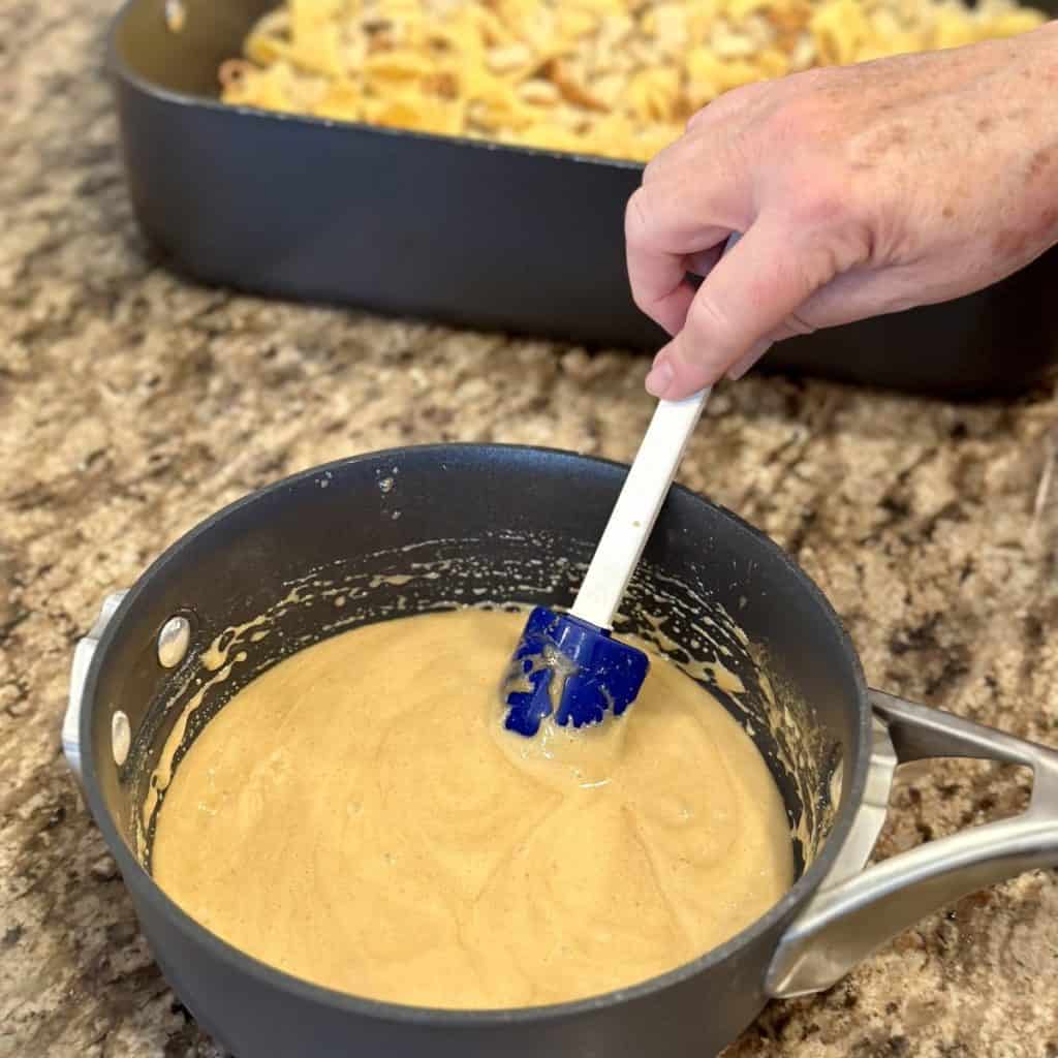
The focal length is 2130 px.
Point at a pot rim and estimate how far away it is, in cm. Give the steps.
Location: (444, 1014)
Edges: (85, 776), (857, 802)
Size in the image = sqrt((857 - 85)^2 + (802 - 776)^2) = 772 px
True size ≈ 17.8 cm
Depth = focal length * true size / size in the image = 2130 * 17.8 / 772 = 49.1 cm
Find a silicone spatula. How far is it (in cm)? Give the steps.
Location: (582, 638)
Edges: (531, 736), (739, 236)
Size in the image = sqrt((739 - 531)^2 + (736 - 236)^2) = 542 px
True size ≈ 15.5 cm
Depth = focal length * true size / size in the image = 2130 * 15.5 / 542 = 60.9 cm
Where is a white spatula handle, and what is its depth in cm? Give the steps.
Location: (638, 501)
Edges: (590, 619), (740, 235)
Size in the image = sqrt((740 - 590)^2 + (619 - 235)^2) = 412 px
True size ≈ 11.6 cm
Depth = focal length * true size / size in the image = 2130 * 11.6 / 412 = 60.0 cm
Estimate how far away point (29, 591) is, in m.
0.70
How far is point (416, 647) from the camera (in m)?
0.67
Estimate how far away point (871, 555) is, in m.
0.73
